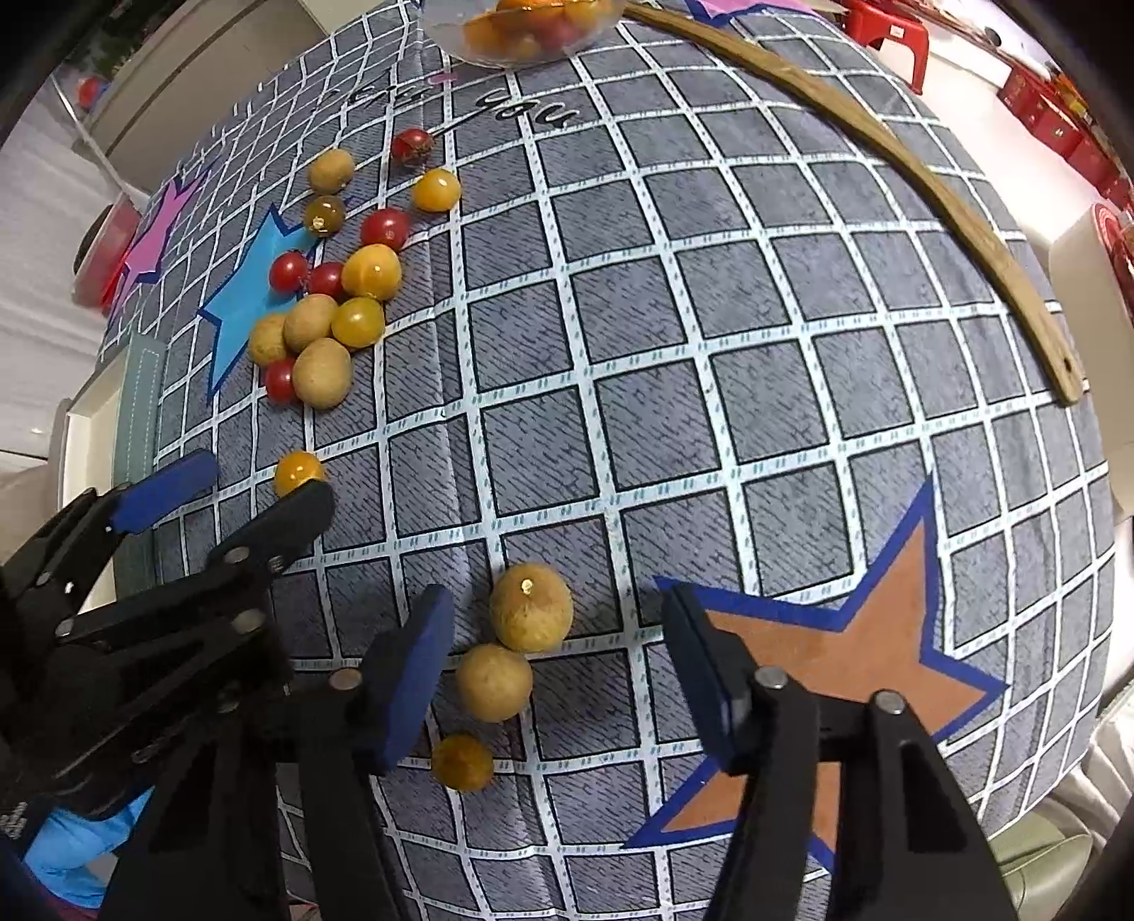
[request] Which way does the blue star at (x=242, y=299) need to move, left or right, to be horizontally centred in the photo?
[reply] Right.
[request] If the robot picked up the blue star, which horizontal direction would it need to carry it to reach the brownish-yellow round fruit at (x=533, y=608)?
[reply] Right.
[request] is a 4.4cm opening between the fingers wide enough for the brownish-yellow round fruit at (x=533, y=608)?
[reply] Yes.
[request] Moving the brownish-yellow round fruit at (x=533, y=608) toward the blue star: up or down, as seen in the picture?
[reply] Up.
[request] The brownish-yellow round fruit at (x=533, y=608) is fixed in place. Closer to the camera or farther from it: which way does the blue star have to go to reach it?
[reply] Closer.
